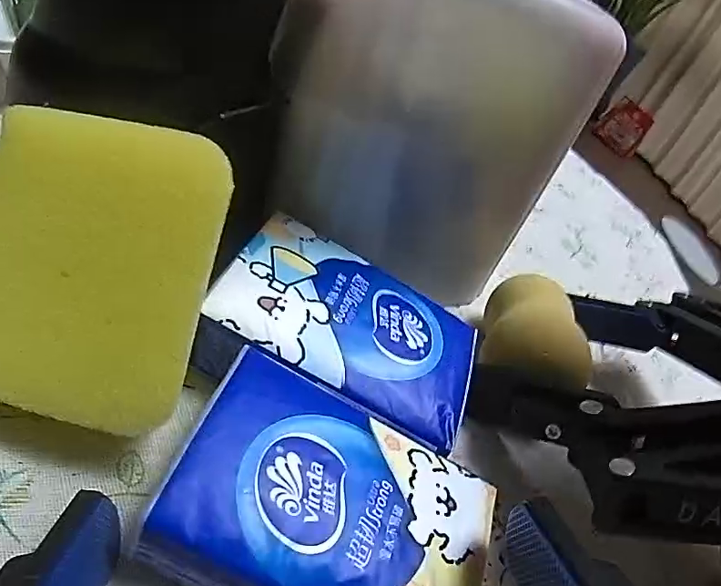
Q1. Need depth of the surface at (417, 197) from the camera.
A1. 16.8 cm

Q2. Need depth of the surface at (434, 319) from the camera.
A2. 16.1 cm

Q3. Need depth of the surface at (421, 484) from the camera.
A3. 11.7 cm

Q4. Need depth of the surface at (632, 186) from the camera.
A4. 227.6 cm

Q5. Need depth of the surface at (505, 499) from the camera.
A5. 15.8 cm

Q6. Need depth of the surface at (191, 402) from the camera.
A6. 13.9 cm

